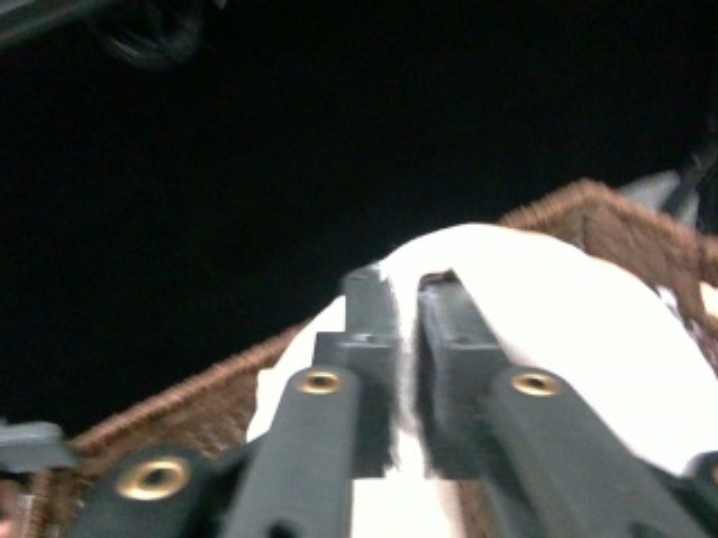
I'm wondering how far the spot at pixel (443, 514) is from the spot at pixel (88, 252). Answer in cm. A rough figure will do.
~91 centimeters
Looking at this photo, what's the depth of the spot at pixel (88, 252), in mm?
~848 millimeters
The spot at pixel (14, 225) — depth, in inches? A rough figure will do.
~31 inches
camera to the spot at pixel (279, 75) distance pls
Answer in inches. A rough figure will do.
~32 inches
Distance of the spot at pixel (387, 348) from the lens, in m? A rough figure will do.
~0.08 meters
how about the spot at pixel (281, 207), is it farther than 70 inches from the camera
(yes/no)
no
